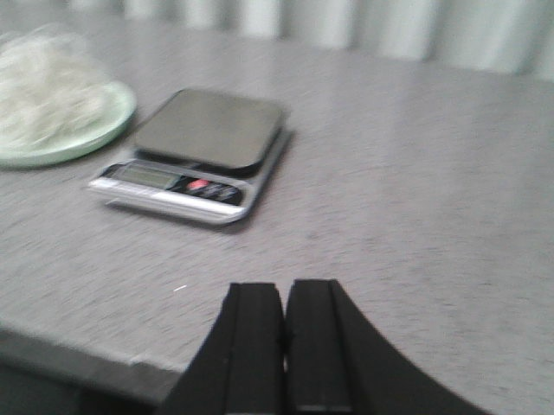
distance from camera to the surface at (65, 355): 29.3 cm
distance from camera to the surface at (260, 327): 9.4 cm
distance from camera to the surface at (147, 211): 39.0 cm
distance from camera to the surface at (41, 116): 43.5 cm
distance from camera to the surface at (133, 59): 67.8 cm
distance from camera to the surface at (34, 181): 41.7 cm
